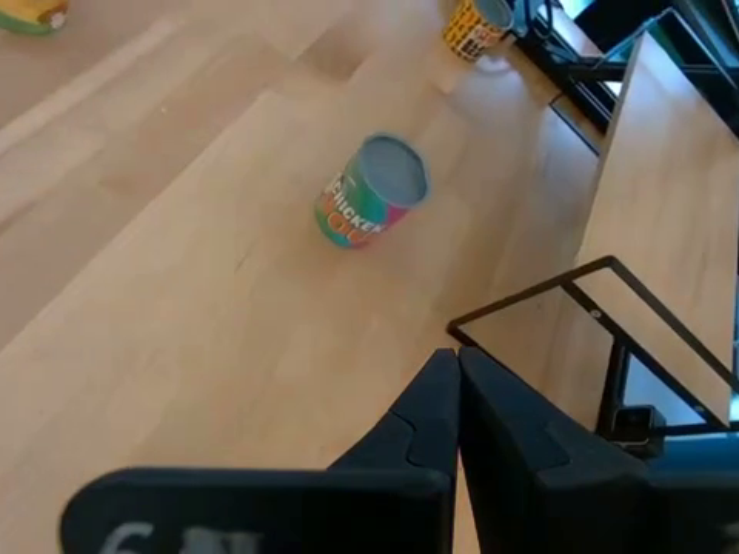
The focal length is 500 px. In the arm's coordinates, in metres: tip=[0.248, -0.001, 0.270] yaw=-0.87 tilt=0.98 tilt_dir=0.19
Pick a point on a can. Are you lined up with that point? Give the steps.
Can: pixel (377, 190)
Where the gripper would land if lowered straight down: (167, 471)
Gap right in the image ≈ 0.089 m
Gap up in the image ≈ 0.195 m
Image right, in the arm's axes = (cos(yaw), sin(yaw)) = (cos(-0.87), sin(-0.87)) = (0.645, -0.764)
Image up, in the arm's axes = (-sin(yaw), cos(yaw)) = (0.764, 0.645)
Move = gap right * image right + gap up * image up = 0.089 * (0.645, -0.764) + 0.195 * (0.764, 0.645) = (0.206, 0.058) m
Target = tip + move = (0.248, -0.001) + (0.206, 0.058) = (0.454, 0.057) m
Length of the move = sqrt(0.206^2 + 0.058^2) = 0.214 m
Lined up (within 0.02 m)? 0.214 >= 0.02, so no
